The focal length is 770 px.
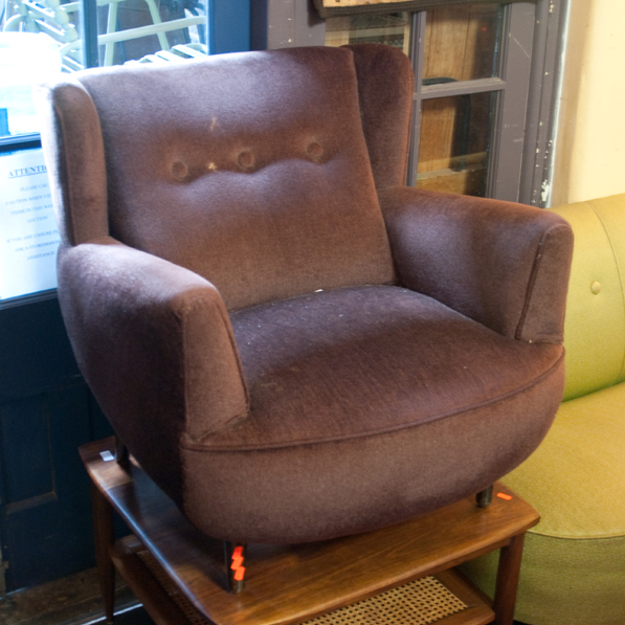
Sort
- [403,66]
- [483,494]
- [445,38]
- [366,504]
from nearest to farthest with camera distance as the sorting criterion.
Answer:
[366,504] < [483,494] < [403,66] < [445,38]

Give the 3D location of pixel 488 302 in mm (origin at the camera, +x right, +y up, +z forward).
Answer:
(274, 16, 1193)

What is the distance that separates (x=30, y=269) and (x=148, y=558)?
565 millimetres

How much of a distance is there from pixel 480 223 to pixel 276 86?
430 millimetres

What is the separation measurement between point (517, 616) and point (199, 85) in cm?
104

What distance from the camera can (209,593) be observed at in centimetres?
101

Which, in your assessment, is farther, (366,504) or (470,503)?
(470,503)

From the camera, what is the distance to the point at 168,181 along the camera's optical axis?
122 centimetres

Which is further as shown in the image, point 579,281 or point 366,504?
point 579,281

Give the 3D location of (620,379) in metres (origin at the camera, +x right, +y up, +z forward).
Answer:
(0.68, -0.15, 1.69)

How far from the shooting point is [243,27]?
1525mm

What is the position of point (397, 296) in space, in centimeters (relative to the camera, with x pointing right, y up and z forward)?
(14, 3, 127)

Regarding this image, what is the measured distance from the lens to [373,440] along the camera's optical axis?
36.7 inches

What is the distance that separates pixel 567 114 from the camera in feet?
6.49

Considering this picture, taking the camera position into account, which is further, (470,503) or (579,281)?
(579,281)

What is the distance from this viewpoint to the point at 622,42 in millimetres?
1898

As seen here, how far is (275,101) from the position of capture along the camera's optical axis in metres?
1.33

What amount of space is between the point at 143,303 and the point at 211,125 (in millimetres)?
489

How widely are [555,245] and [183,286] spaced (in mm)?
557

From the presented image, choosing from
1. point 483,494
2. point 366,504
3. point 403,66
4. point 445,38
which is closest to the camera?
point 366,504

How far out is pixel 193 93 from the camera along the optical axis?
1257 mm

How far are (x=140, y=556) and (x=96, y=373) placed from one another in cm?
45

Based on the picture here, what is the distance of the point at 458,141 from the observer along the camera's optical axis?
6.29 feet
